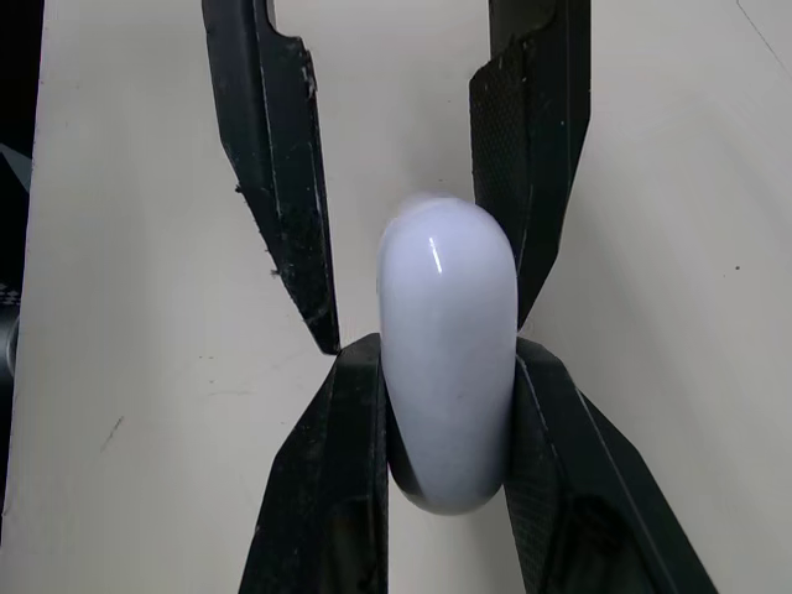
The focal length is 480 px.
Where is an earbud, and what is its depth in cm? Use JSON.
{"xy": [447, 279], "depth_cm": 6.5}
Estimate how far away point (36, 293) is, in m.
0.21
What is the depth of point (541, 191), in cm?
8.2
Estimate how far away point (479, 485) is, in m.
0.07
